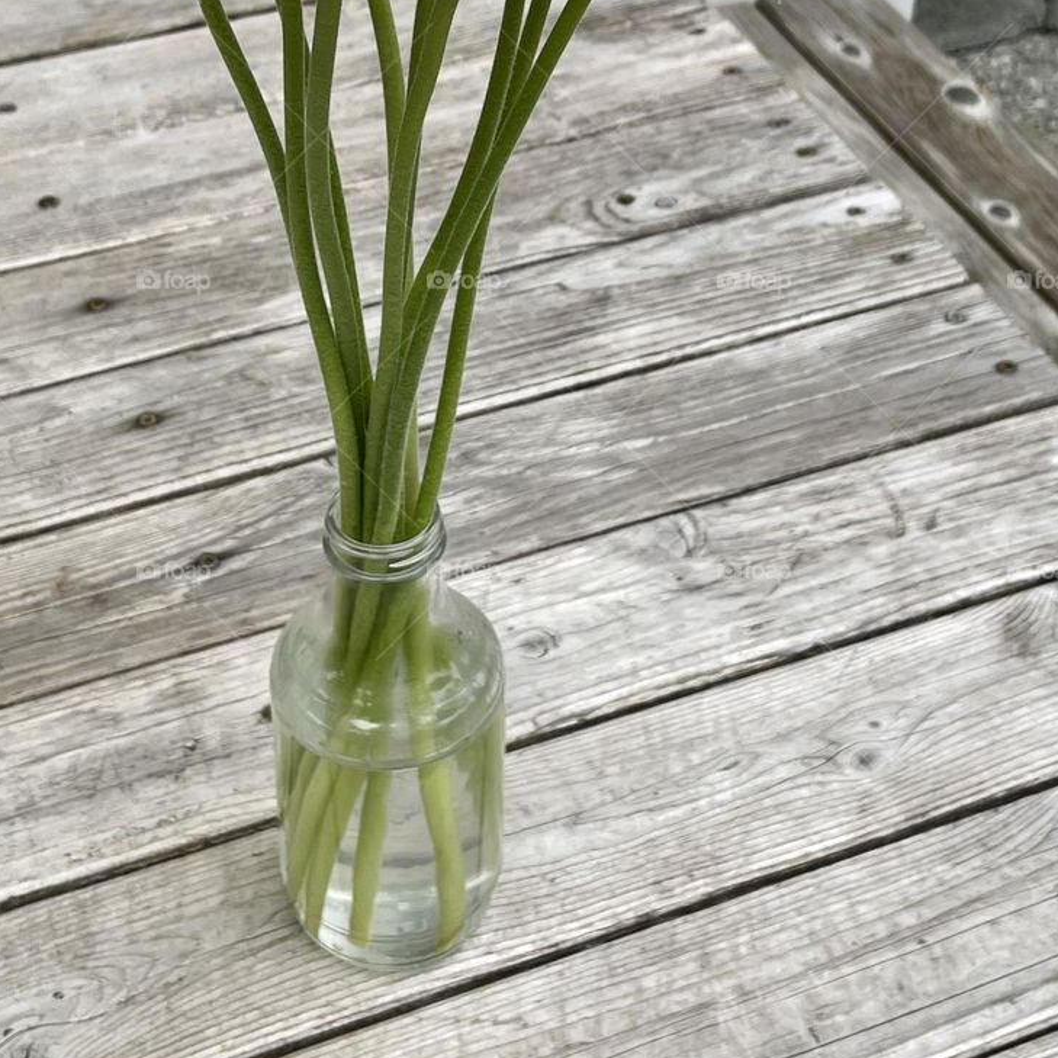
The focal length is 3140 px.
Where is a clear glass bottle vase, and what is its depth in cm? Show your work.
Location: (389, 753)
Edges: (386, 546), (394, 965)
Span in pixels = √((394 − 386)² + (965 − 546)²) = 419 px
Actual span ≈ 14.2 cm
Depth = focal length × actual span / span in pixels = 3140 × 14.2 / 419 = 106.4 cm
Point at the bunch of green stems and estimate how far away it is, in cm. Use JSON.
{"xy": [412, 288], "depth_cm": 97.3}
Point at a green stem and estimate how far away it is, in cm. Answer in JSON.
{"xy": [321, 80], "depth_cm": 91.8}
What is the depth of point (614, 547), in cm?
134.2
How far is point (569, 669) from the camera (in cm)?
127.6
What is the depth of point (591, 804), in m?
1.21
